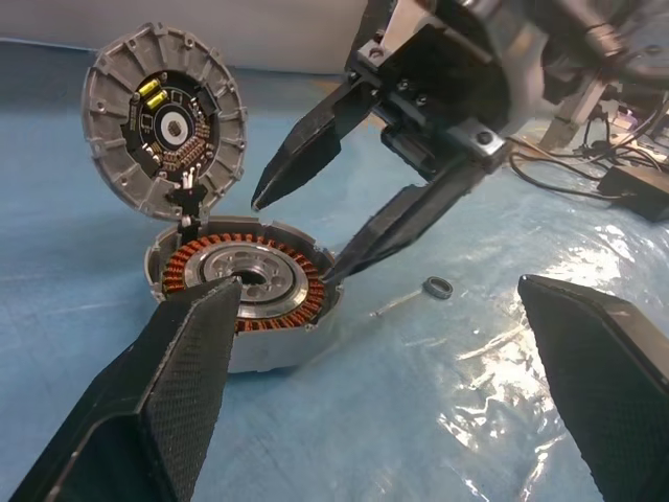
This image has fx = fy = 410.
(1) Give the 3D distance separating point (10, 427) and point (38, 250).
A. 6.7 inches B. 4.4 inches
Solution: B
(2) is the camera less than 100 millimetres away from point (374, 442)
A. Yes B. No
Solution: B
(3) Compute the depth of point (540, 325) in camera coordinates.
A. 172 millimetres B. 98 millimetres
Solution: B
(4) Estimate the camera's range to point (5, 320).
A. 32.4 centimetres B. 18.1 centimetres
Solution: B
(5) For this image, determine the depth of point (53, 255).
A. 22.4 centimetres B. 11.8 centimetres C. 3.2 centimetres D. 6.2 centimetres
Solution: A
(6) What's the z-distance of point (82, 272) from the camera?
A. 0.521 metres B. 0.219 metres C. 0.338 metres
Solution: B
